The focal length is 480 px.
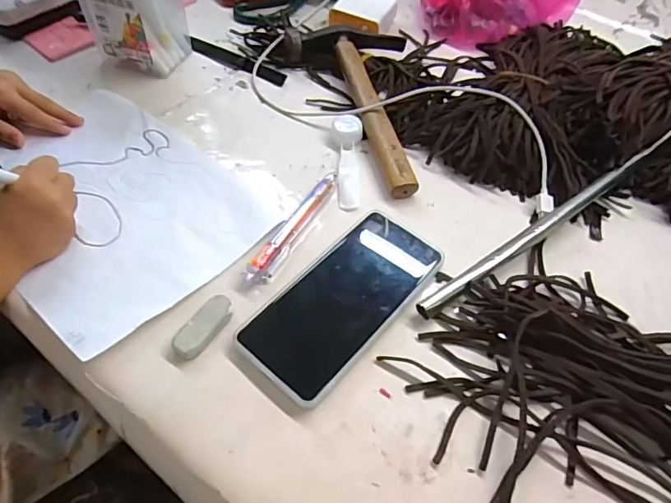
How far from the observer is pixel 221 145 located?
46.2 centimetres

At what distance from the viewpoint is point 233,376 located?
328 mm

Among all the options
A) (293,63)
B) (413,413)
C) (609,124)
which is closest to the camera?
(413,413)

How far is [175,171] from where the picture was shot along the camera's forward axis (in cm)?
43.9

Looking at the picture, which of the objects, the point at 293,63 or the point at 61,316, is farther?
the point at 293,63

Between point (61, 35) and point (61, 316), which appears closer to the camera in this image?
point (61, 316)

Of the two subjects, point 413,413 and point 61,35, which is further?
point 61,35

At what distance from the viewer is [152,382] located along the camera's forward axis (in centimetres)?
32.0

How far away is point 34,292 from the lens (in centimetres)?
35.3

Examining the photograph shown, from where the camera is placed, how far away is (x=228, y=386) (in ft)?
1.063

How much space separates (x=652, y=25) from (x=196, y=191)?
1.926ft

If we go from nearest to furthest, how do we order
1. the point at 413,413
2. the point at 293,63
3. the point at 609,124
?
the point at 413,413, the point at 609,124, the point at 293,63

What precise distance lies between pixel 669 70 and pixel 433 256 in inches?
11.52

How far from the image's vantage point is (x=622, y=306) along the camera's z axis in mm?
374

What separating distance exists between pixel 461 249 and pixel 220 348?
20.7 centimetres

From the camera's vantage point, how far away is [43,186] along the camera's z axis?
345mm

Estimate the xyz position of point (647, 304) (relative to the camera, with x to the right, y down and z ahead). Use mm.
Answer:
(244, 41, 375)

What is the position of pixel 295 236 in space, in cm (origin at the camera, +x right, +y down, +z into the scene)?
(-3.3, -1.3, 39.5)

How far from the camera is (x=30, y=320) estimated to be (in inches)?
13.55

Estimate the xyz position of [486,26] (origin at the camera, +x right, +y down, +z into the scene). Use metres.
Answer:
(0.180, -0.268, 0.572)

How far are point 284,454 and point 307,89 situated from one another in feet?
1.243

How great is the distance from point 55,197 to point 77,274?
0.059 metres

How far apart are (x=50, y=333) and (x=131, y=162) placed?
175 millimetres
